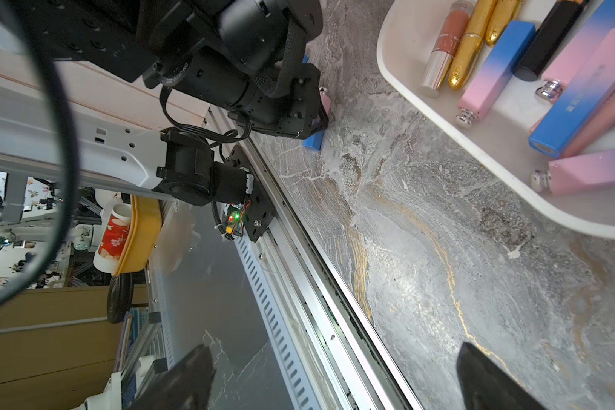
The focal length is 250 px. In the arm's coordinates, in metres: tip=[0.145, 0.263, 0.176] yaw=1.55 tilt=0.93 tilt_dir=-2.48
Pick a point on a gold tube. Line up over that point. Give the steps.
Gold tube: at (472, 40)
Spot straight below the gripper: (463, 312)
Gap right in the picture ≈ 0.032 m
Gap up in the picture ≈ 0.219 m
Picture right, in the arm's axes = (cos(yaw), sin(yaw)) = (cos(1.55), sin(1.55)) = (0.021, 1.000)
Picture up, in the arm's axes = (-sin(yaw), cos(yaw)) = (-1.000, 0.021)
Move = gap right * picture right + gap up * picture up = 0.032 * (0.021, 1.000) + 0.219 * (-1.000, 0.021) = (-0.218, 0.037) m
Goal = tip + move = (0.145, 0.263) + (-0.218, 0.037) = (-0.073, 0.300) m
Length of the move = sqrt((-0.218)^2 + 0.037^2) = 0.221 m
Lined up to begin with (within 0.02 m)? 0.221 >= 0.02, so no
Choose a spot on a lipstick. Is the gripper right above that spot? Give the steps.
Lipstick: at (558, 25)
Spot straight below the gripper: (463, 312)
Gap right in the picture ≈ 0.088 m
Gap up in the picture ≈ 0.200 m
Picture right, in the arm's axes = (cos(yaw), sin(yaw)) = (cos(1.55), sin(1.55)) = (0.021, 1.000)
Picture up, in the arm's axes = (-sin(yaw), cos(yaw)) = (-1.000, 0.021)
Move = gap right * picture right + gap up * picture up = 0.088 * (0.021, 1.000) + 0.200 * (-1.000, 0.021) = (-0.198, 0.092) m
Goal = tip + move = (0.145, 0.263) + (-0.198, 0.092) = (-0.053, 0.355) m
Length of the move = sqrt((-0.198)^2 + 0.092^2) = 0.218 m
Lined up (within 0.02 m)? 0.218 >= 0.02, so no
